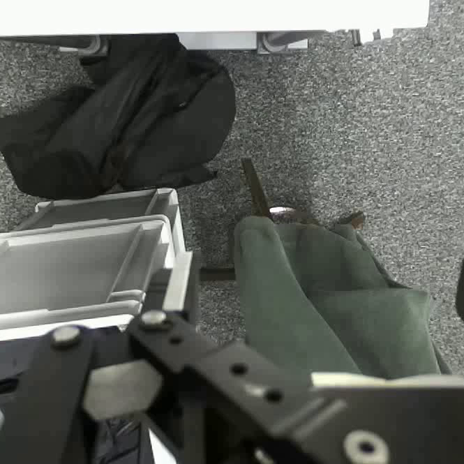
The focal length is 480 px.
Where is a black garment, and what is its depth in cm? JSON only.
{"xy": [121, 125], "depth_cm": 109.0}
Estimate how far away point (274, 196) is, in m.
1.36
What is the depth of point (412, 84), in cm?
129.2
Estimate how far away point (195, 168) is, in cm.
124.3
